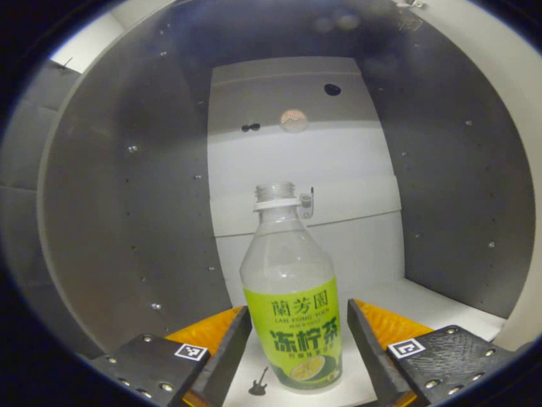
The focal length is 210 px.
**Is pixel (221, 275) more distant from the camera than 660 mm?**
Nope

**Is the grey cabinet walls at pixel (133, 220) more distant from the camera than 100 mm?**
Yep

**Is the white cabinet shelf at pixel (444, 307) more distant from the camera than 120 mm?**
Yep

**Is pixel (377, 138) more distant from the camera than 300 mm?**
Yep

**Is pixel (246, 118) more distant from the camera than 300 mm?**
Yep

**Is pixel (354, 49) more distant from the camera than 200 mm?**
Yep

